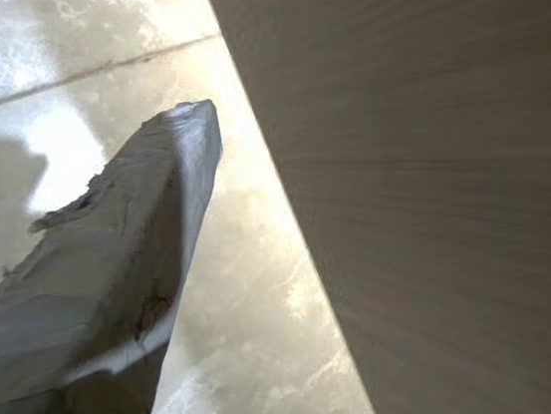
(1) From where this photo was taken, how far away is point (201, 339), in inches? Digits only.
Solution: 20.2
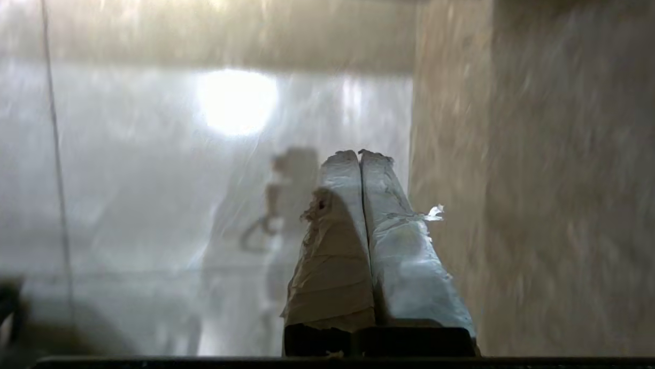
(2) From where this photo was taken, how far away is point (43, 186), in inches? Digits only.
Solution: 19.4
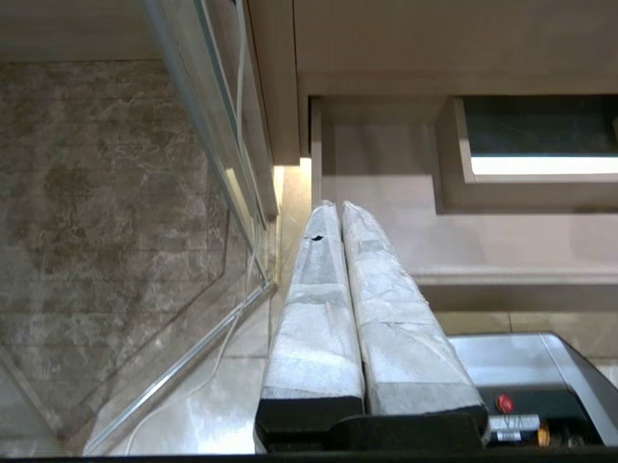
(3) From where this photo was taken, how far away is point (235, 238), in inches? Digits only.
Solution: 40.1
